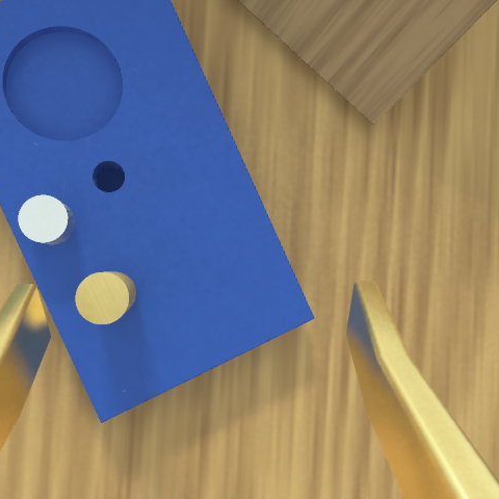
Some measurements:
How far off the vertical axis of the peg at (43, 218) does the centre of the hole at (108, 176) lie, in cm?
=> 2.8
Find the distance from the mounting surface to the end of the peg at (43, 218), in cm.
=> 1.5
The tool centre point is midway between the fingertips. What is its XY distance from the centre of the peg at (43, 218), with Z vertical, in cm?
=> 6.1
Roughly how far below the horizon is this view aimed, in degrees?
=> 81
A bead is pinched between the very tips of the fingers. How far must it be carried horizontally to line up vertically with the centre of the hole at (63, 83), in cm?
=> 9.9
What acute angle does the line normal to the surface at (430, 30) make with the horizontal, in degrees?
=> 48
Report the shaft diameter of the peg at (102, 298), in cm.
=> 1.7
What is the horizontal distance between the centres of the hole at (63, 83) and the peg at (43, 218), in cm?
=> 5.6
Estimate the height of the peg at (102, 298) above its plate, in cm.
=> 4.1
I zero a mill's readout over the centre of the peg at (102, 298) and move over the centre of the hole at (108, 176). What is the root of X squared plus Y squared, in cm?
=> 4.6
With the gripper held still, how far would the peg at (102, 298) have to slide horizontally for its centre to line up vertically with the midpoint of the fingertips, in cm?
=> 2.9
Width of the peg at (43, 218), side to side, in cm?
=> 1.7
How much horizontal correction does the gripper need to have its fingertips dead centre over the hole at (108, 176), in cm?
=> 5.8
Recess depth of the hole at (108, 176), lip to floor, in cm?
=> 1.5
